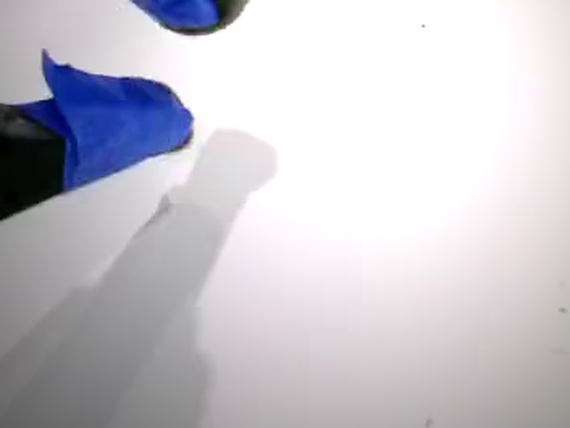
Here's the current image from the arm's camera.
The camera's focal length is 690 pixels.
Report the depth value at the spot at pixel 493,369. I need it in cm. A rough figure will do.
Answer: 11 cm
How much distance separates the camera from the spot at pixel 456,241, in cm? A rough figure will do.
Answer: 13 cm
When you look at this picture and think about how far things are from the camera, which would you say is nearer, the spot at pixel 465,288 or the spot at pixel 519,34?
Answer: The spot at pixel 465,288
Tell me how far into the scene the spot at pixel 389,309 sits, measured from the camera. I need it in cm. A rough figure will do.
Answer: 12 cm
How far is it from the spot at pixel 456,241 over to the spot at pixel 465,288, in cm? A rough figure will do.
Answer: 1 cm
